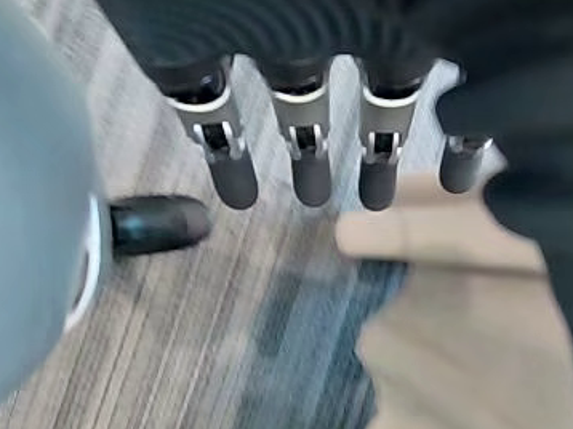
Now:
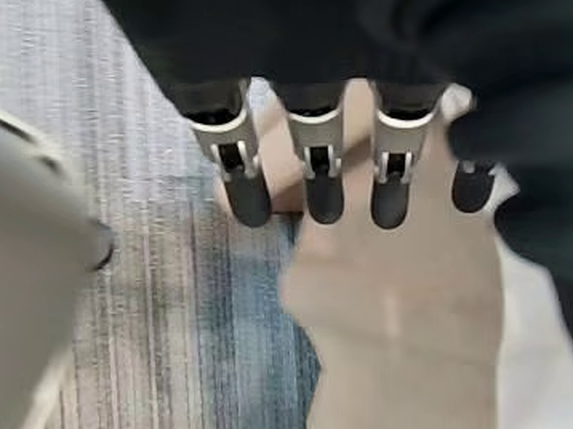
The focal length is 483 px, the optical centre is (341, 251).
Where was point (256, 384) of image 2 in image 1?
[283, 388]
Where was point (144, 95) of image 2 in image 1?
hidden
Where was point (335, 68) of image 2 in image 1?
on the gripper
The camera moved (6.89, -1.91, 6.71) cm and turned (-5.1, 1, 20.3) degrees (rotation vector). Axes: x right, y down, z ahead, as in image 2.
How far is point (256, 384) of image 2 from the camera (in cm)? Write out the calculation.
Same point in image 1: (283, 388)
Lens distortion: small
Corrected for the turn = (283, 388) rotated by (5.1, -1, -20.3) degrees = (319, 356)
Shift in x = 319 - 256 = 63 px
Pixels from centre = 319 - 341 = -22 px
Depth = (focal length * move right - pixels from centre * move ahead) / shift = (483 * 6.89 - (-22) * 6.71) / 63 = (3327.87 - (-147.62)) / 63 = 3475.49 / 63 = 55.2 cm
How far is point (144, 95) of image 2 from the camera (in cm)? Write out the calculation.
Same point in image 1: hidden, so can't triangulate
Estimated depth ≈ 50.2 cm
